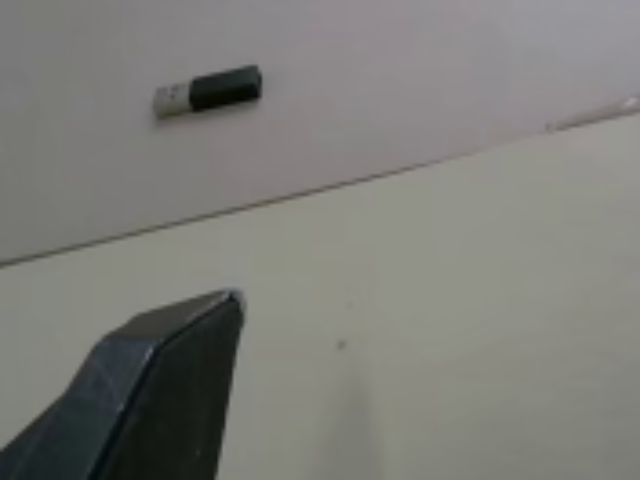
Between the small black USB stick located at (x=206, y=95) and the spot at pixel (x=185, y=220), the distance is 61 mm.
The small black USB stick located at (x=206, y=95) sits 272 mm from the camera.
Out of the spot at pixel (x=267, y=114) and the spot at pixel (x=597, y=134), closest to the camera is the spot at pixel (x=597, y=134).
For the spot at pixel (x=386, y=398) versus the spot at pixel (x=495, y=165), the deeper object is the spot at pixel (x=495, y=165).
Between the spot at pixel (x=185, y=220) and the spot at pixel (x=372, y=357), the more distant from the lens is the spot at pixel (x=185, y=220).
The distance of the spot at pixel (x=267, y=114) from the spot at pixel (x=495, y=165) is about 86 mm.
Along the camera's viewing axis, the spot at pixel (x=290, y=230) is 210 mm out.
